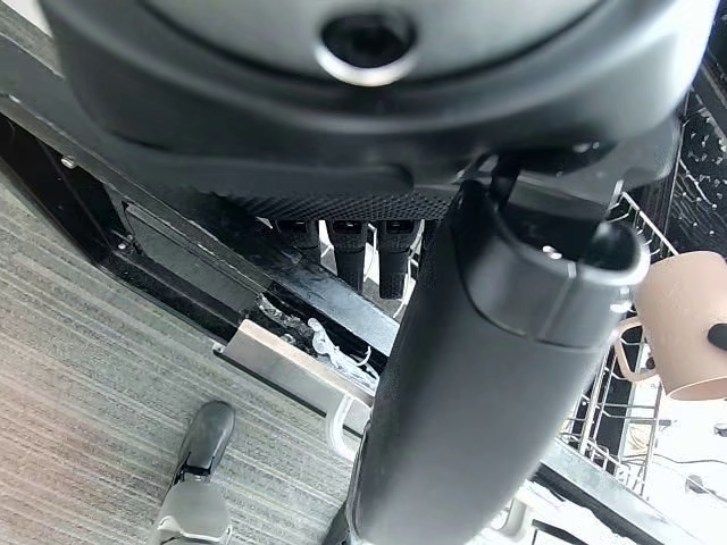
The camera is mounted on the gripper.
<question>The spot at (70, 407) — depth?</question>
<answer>It's about 54.4cm away.</answer>
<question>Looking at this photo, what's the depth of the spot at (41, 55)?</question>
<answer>About 9.3cm.</answer>
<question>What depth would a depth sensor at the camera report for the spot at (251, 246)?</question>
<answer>Maybe 11.4cm.</answer>
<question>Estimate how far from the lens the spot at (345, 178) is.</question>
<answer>The depth is 6.1cm.</answer>
